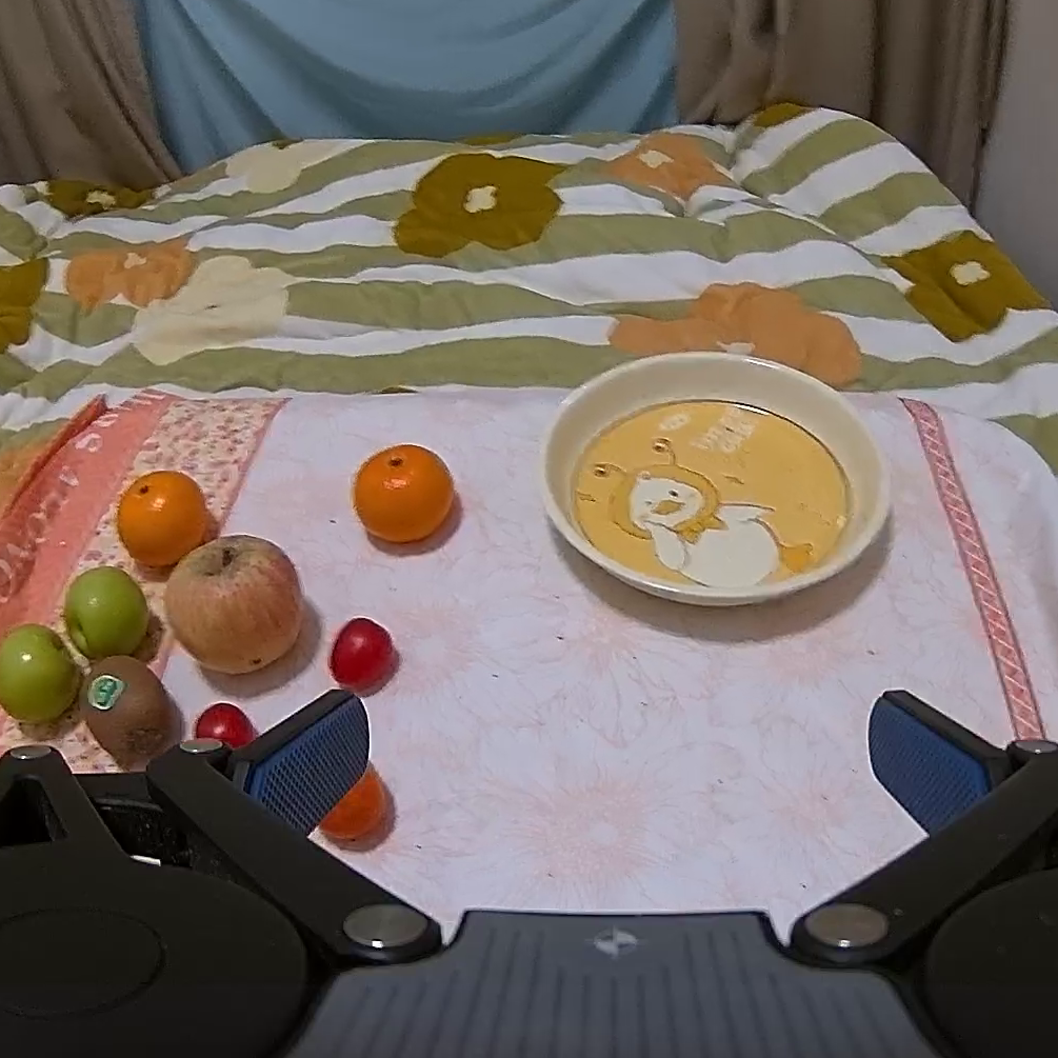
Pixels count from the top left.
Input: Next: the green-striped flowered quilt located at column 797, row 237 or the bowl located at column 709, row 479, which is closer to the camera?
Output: The bowl is closest.
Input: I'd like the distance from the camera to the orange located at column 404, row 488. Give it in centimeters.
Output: Looks like 42.2 centimeters.
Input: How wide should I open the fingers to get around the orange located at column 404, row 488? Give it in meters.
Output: Probably around 0.057 meters.
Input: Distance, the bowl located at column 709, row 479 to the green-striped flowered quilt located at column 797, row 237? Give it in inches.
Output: Around 24.9 inches, point to point.
